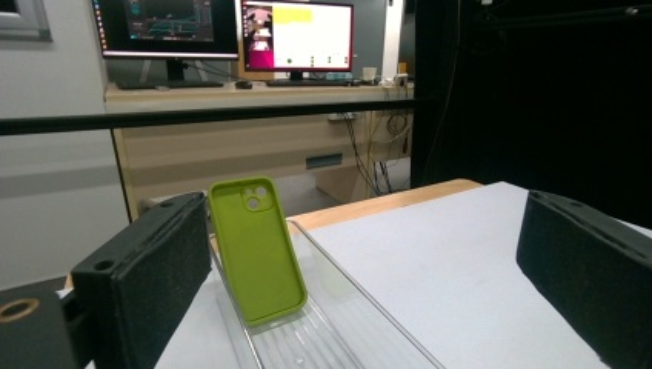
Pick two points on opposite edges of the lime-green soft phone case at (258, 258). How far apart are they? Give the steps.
True size: about 15.2 cm
Edges: (235, 181), (276, 318)
Apparent size = sqrt((276 - 235)^2 + (318 - 181)^2) = 143 px
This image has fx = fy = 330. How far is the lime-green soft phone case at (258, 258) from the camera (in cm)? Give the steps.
Depth = focal length * true size / apparent size = 330 * 15.2 / 143 = 35.1 cm
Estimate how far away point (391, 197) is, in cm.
70.9
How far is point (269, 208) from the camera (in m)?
0.380
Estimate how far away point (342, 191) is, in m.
2.184
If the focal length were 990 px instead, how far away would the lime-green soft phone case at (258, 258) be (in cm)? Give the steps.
Depth = focal length * true size / apparent size = 990 * 15.2 / 143 = 105.2 cm
